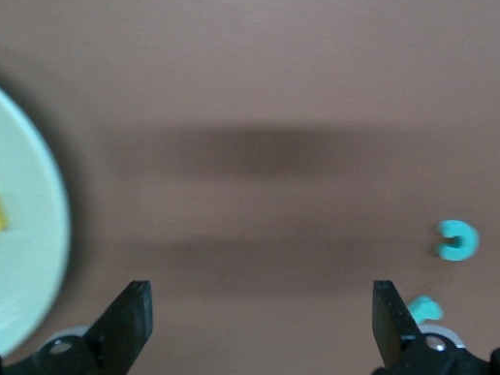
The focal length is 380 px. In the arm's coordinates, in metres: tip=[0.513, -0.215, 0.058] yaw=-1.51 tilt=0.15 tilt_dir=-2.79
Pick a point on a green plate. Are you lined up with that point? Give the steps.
Green plate: pixel (19, 261)
Spot straight below the gripper: (265, 223)
Offset right in the image ≈ -0.144 m
Offset up in the image ≈ -0.014 m
Image right, in the arm's axes = (cos(yaw), sin(yaw)) = (cos(-1.51), sin(-1.51)) = (0.061, -0.998)
Image up, in the arm's axes = (-sin(yaw), cos(yaw)) = (0.998, 0.061)
Move = offset right · image right + offset up · image up = -0.144 · (0.061, -0.998) + (-0.014) · (0.998, 0.061) = (-0.023, 0.143) m
New position = tip + move = (0.513, -0.215) + (-0.023, 0.143) = (0.490, -0.072) m
Distance to move = √((-0.023)² + 0.143²) = 0.145 m
Lined up (within 0.02 m)? 0.145 ≥ 0.02, so no
